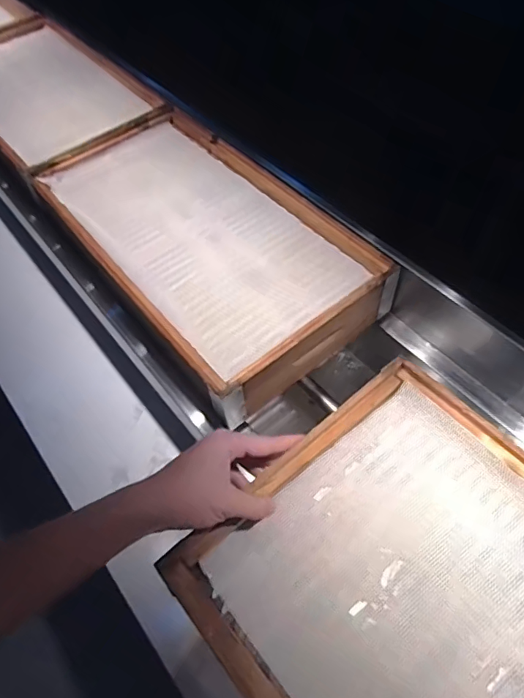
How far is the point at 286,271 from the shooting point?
27.51 inches

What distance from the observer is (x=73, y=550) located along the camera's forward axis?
357 mm

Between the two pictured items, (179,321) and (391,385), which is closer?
(391,385)

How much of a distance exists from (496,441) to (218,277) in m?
0.422

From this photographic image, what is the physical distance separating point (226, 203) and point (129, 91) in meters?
0.409

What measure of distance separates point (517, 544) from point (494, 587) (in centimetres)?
4.3

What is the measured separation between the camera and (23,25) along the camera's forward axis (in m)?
1.199

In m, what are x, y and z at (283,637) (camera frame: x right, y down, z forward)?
(0.017, 0.228, 0.383)

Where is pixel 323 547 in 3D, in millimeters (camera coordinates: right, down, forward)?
(53, 170, 414)

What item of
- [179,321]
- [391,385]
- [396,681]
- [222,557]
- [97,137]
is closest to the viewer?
[396,681]

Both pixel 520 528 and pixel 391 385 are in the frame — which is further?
pixel 391 385

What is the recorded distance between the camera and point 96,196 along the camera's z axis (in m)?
0.819

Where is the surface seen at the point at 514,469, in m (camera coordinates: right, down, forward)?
(0.226, 0.108, 0.434)

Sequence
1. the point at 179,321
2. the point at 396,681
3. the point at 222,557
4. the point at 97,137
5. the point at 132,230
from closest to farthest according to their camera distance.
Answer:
the point at 396,681
the point at 222,557
the point at 179,321
the point at 132,230
the point at 97,137

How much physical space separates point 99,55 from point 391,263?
839mm

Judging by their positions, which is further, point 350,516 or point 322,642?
point 350,516

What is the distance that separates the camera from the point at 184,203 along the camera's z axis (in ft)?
2.594

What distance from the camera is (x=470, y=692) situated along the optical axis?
35.4 centimetres

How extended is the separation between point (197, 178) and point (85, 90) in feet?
1.294

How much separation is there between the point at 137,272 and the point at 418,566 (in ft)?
1.721

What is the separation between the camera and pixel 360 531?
1.377ft

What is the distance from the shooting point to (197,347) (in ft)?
2.049

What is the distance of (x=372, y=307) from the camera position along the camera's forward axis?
67.8cm
